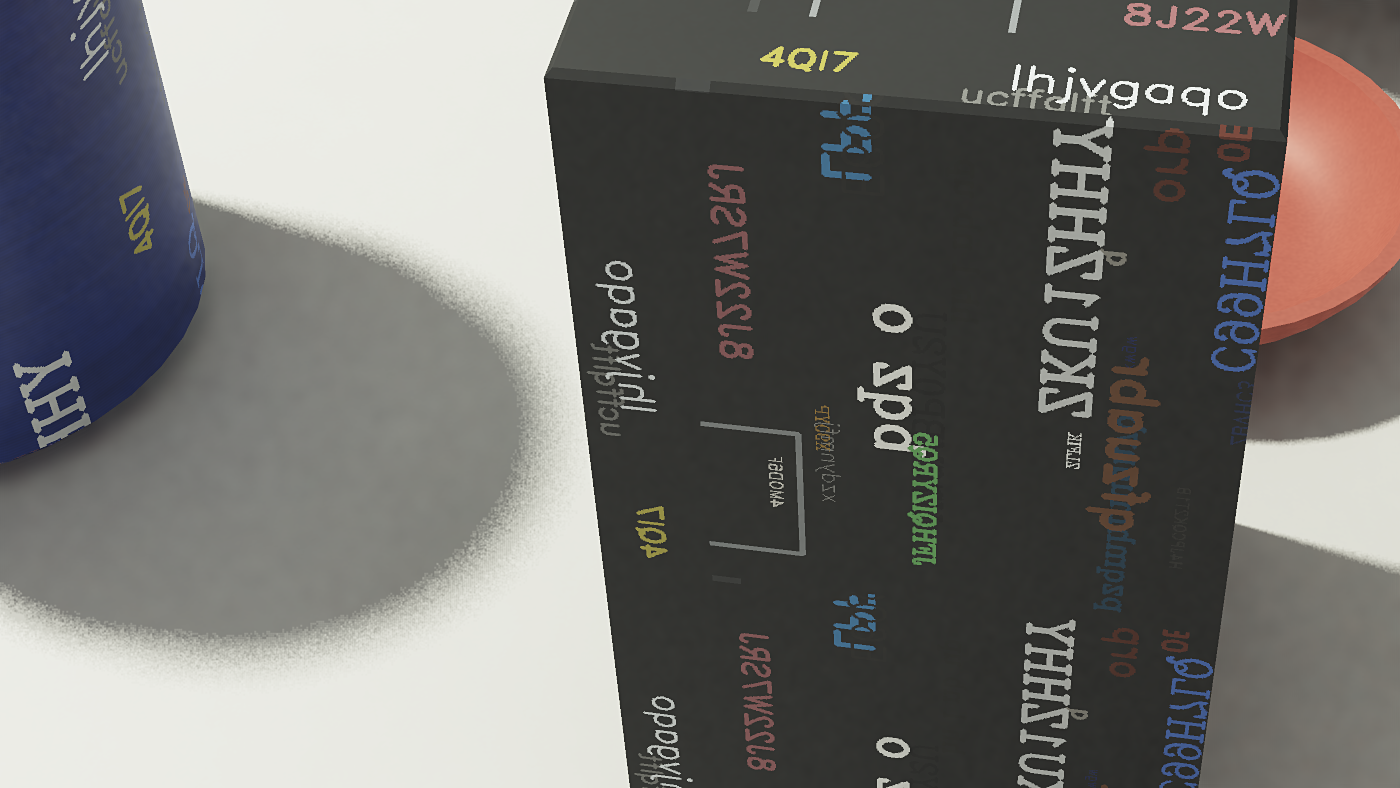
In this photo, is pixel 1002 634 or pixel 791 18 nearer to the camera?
pixel 791 18

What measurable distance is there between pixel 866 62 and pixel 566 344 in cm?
16.9

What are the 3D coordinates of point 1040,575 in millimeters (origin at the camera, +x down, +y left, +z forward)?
(21, -39, 296)

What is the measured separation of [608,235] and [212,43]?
9.03 inches

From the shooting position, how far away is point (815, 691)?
32.0cm

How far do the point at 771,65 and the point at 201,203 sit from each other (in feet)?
0.70

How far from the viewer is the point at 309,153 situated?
0.46 metres

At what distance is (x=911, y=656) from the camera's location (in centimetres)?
31.1

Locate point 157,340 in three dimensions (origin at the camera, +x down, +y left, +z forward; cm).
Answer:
(-0.8, 8.5, 40.9)

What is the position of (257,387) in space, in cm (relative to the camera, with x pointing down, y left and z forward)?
(-0.1, 7.1, 41.6)

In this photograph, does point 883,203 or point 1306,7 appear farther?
point 1306,7

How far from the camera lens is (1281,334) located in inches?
15.40

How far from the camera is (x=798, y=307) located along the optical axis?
27.4 cm

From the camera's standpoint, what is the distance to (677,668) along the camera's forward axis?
322 millimetres

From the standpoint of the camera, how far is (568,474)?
1.310 feet

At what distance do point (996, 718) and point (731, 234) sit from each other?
81mm

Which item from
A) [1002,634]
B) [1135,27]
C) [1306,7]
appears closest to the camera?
[1135,27]

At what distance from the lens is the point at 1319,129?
1.416 feet

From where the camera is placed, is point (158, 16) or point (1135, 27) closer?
point (1135, 27)

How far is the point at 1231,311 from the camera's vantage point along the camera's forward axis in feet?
0.86

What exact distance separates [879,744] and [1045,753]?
21 mm

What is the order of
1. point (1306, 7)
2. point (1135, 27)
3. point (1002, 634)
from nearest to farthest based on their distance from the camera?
point (1135, 27)
point (1002, 634)
point (1306, 7)

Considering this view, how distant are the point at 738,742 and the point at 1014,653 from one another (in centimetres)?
4.2
